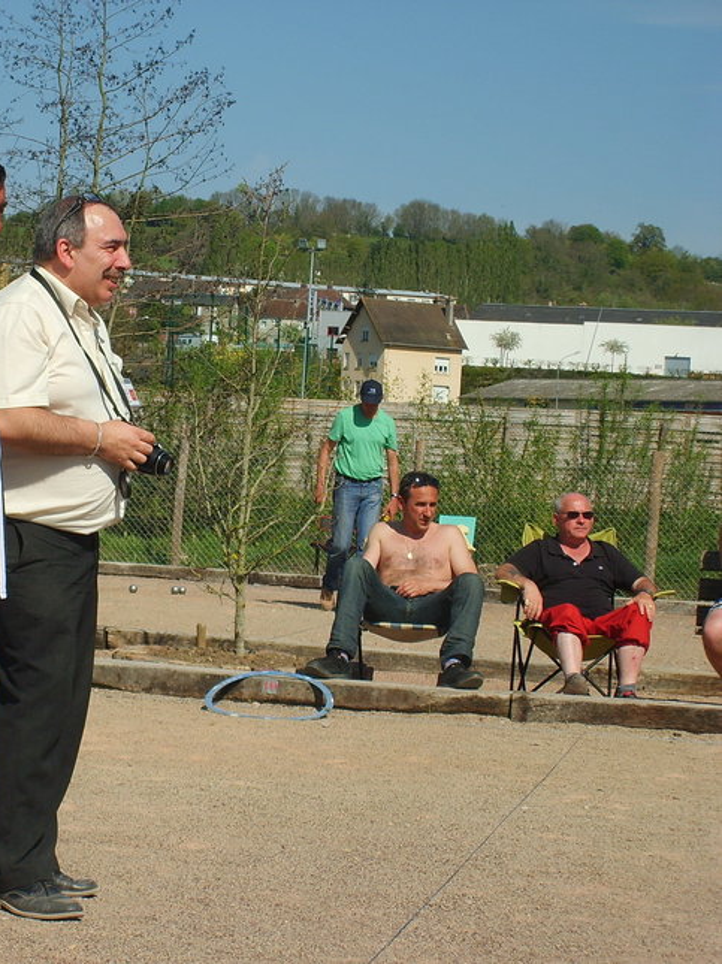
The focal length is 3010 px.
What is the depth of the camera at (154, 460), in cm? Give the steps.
Endpoints: (162, 447), (143, 474)
Physical size ~ 7.8 cm
Size in the image = sqrt((162 - 143)**2 + (474 - 447)**2) = 33 px
Depth = focal length * physical size / size in the image = 3010 * 7.8 / 33 = 711.5 cm
